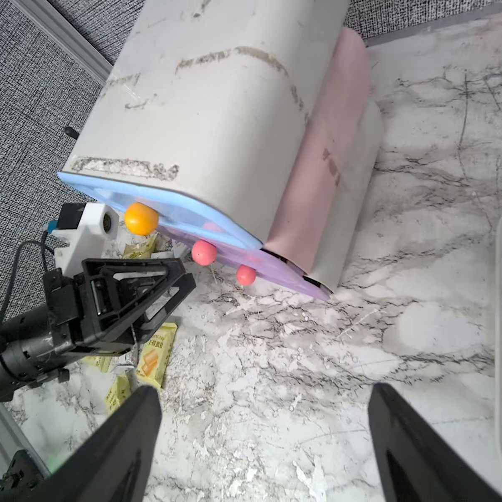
Operator: In which lateral direction, left or right, does the yellow packet @ (154, 356) sit relative to the gripper? Answer in JSON.
Robot: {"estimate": "left"}
Operator: How far must I translate sideways so my jaws align with the pink-red knob @ (205, 252)? Use cm. Answer in JSON. Count right as positive.
Robot: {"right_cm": -5.5}
Operator: how far in front of the tool tip is the yellow packet @ (154, 356), along the approach
Use cm. Answer in JSON.
Robot: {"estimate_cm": 22.7}
Operator: How far back from the lens is the pink-red knob @ (205, 252)? Use cm. Answer in JSON.
Robot: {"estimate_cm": 25.7}
